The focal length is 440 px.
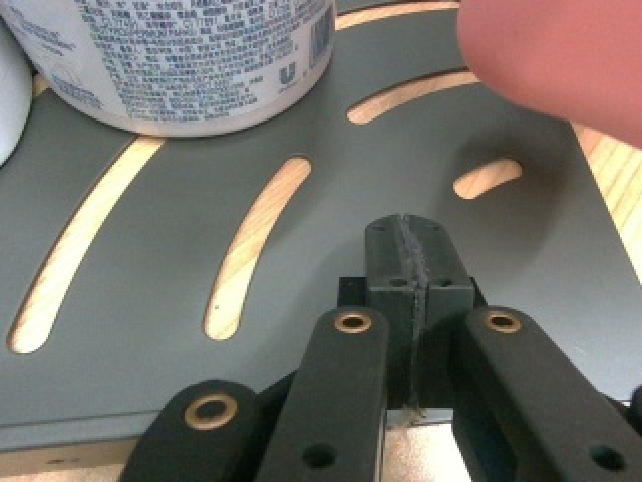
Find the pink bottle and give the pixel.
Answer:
(638, 69)

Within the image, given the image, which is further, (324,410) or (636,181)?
(636,181)

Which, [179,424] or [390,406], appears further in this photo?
[390,406]

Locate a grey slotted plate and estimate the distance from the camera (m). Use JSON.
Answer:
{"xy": [137, 262], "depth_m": 0.111}

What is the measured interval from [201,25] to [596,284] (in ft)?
0.387

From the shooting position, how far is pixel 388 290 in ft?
0.244

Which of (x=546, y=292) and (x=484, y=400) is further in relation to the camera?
(x=546, y=292)

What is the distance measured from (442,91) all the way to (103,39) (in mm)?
100

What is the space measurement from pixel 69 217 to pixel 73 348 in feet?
0.113

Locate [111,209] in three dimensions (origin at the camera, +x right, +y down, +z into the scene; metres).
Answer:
(-0.054, -0.008, 0.117)

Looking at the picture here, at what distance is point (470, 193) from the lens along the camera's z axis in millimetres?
125

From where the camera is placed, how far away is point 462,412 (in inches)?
2.78

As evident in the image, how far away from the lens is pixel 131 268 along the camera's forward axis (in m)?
0.110

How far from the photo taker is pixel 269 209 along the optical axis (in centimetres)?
12.0

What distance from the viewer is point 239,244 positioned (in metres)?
0.114

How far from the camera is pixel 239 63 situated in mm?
109

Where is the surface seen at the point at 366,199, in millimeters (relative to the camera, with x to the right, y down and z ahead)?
(13, -12, 122)

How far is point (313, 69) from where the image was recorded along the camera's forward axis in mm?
130

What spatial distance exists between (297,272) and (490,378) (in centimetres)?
6.1
